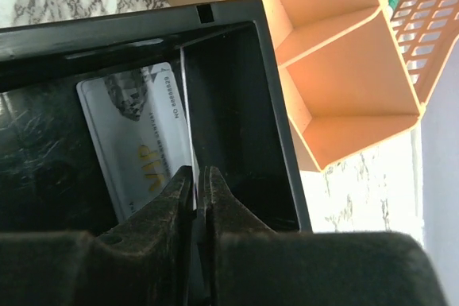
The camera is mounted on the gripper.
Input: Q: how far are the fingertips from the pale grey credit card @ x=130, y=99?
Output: 6.4 cm
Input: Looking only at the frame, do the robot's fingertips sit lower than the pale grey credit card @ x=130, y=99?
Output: yes
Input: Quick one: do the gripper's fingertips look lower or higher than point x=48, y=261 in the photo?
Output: higher
